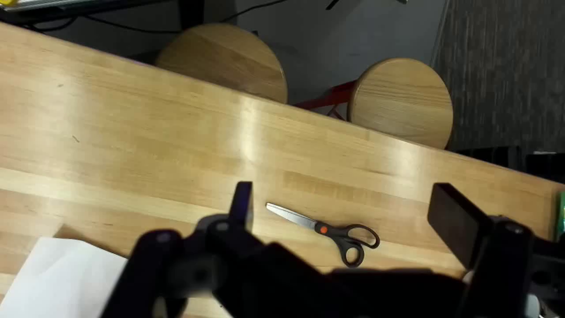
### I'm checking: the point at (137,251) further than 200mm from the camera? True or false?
false

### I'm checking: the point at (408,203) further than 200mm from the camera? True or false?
true

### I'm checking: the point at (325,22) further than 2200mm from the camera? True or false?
false

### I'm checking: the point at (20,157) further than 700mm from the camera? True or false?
false

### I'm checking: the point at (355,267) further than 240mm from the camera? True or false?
true

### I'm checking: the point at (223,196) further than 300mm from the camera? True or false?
true

